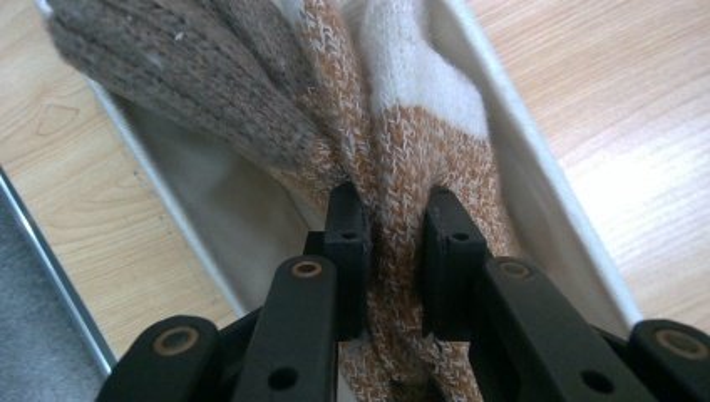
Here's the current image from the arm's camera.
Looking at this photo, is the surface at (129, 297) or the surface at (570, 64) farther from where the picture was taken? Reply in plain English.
The more distant is the surface at (129, 297).
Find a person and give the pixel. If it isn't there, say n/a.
n/a
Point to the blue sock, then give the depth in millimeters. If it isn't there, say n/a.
n/a
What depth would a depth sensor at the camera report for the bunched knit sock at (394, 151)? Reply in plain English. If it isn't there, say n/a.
I'd estimate 84 mm.
